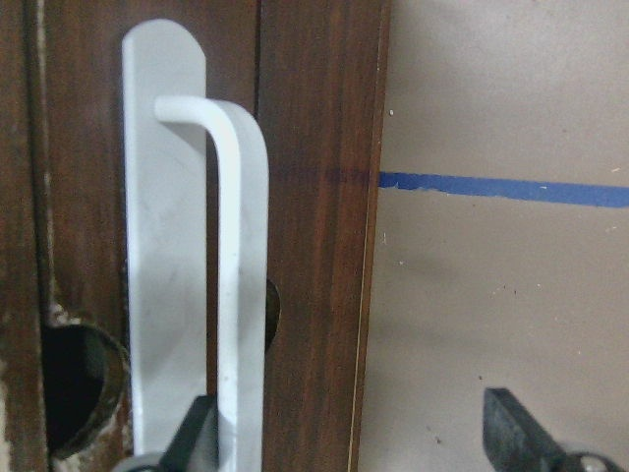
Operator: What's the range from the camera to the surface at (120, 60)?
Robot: 12.1 centimeters
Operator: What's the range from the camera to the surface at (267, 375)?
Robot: 20.3 centimeters
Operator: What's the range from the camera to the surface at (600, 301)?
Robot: 22.0 centimeters
